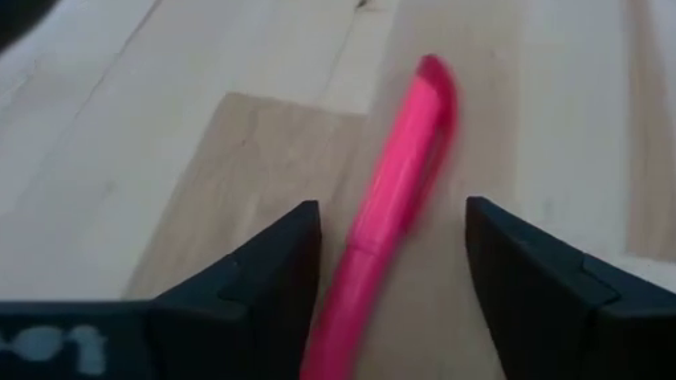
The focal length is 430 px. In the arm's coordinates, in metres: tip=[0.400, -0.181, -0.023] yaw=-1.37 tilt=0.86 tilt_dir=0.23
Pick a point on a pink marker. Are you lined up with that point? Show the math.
Pink marker: pixel (390, 203)
Going straight down, the gripper lands at: (395, 222)
Offset right in the picture ≈ -0.001 m
Offset up in the picture ≈ 0.003 m
Picture right, in the arm's axes = (cos(yaw), sin(yaw)) = (cos(-1.37), sin(-1.37)) = (0.199, -0.980)
Picture up, in the arm's axes = (-sin(yaw), cos(yaw)) = (0.980, 0.199)
Move = offset right × picture right + offset up × picture up = -0.001 × (0.199, -0.980) + 0.003 × (0.980, 0.199) = (0.003, 0.002) m
Target = tip + move = (0.400, -0.181) + (0.003, 0.002) = (0.403, -0.179) m
Distance to move = √(0.003² + 0.002²) = 0.004 m
Lined up (within 0.02 m)? 0.004 < 0.02, so yes
